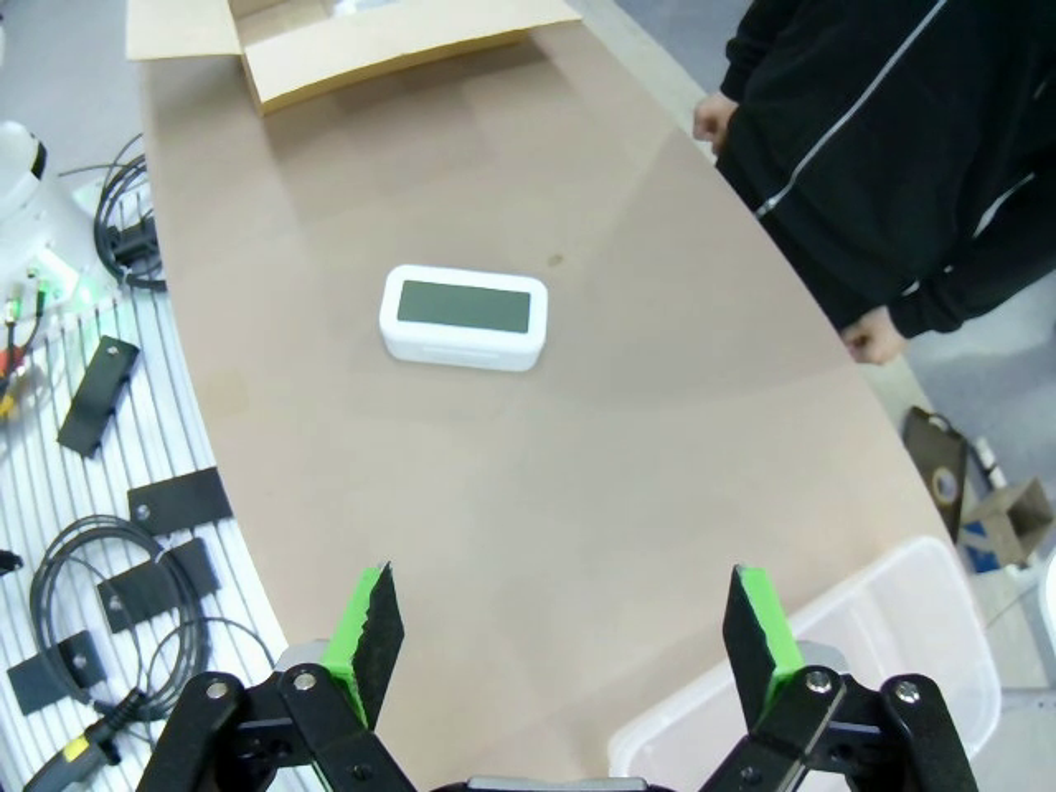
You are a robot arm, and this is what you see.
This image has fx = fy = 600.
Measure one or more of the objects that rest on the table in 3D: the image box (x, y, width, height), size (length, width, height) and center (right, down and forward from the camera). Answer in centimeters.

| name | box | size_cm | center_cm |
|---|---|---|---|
| white digital clock | [380, 264, 168, 107] | [13.5, 7.6, 4.6] | [-5.5, -6.2, 50.5] |

